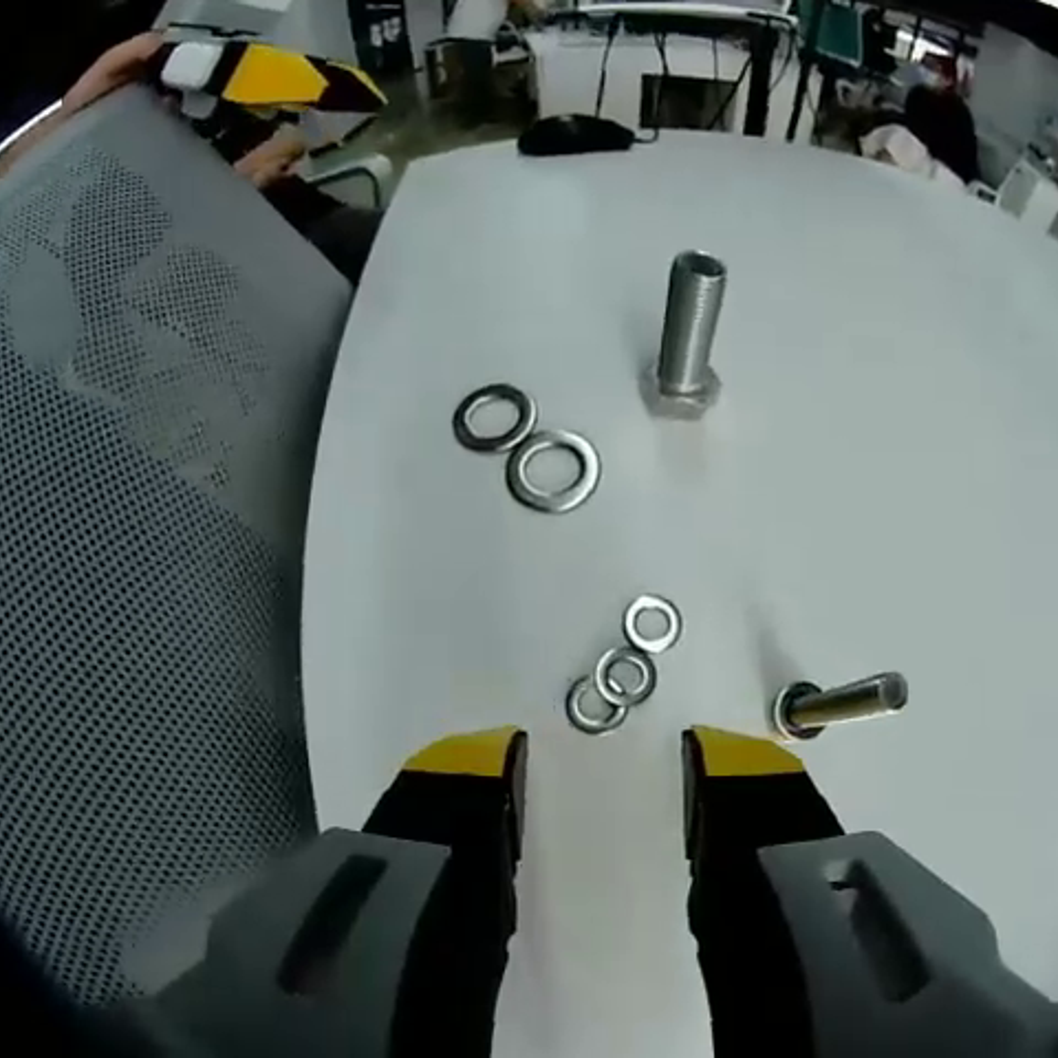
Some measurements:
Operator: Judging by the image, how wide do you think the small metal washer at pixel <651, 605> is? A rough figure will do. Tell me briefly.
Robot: Around 2 centimeters across.
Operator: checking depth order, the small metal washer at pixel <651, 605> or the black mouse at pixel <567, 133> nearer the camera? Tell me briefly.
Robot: Pretty sure it's the small metal washer.
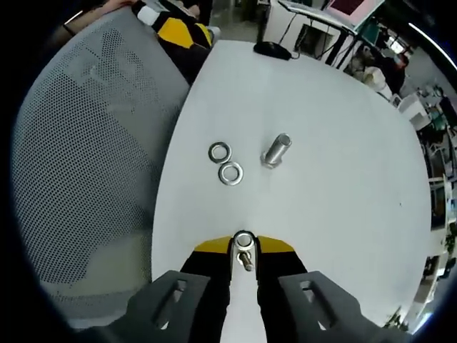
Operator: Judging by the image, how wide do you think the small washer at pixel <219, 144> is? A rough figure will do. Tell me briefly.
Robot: Around 4 centimeters across.
